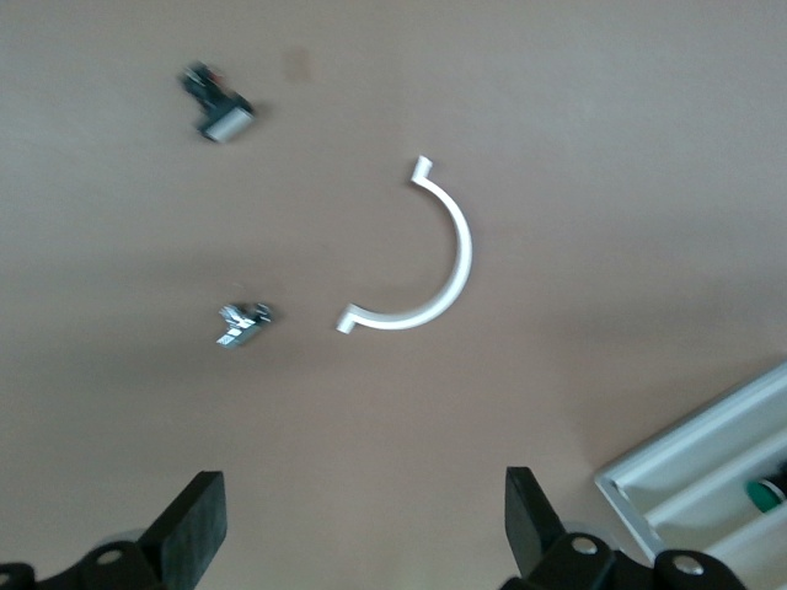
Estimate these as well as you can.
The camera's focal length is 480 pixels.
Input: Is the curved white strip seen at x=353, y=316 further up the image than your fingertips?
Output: Yes.
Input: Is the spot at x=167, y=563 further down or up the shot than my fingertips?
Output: The spot at x=167, y=563 is further down in the shot.
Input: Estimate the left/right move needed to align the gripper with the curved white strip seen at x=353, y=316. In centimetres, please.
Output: It's 3.5 cm left.
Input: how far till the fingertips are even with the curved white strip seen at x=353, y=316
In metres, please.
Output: Looks like 0.329 m.
